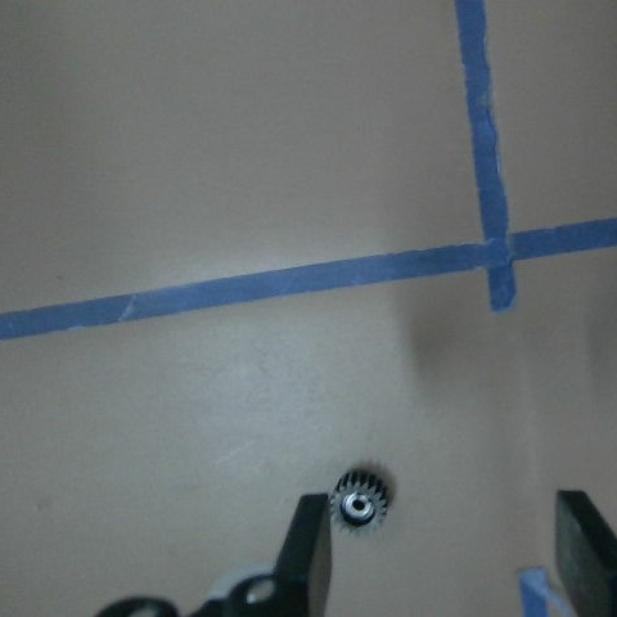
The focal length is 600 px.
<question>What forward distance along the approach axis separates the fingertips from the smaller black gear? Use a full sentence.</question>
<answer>The along-axis distance from the fingertips to the smaller black gear works out to 6.4 cm.</answer>
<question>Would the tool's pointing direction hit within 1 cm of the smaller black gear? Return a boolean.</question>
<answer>False</answer>
